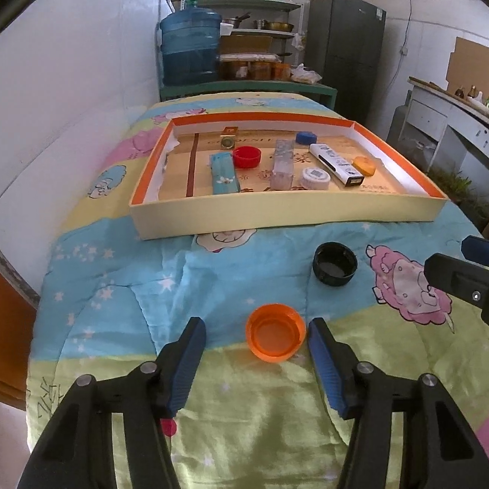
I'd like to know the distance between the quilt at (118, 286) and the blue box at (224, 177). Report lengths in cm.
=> roughly 13 cm
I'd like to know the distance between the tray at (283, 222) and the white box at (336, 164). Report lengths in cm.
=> roughly 12 cm
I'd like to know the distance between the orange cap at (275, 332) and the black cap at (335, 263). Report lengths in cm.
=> roughly 7 cm
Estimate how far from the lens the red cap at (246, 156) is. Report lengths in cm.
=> roughly 23 cm
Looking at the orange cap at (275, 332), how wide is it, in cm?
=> roughly 3 cm
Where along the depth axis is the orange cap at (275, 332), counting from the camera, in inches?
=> roughly 5 in
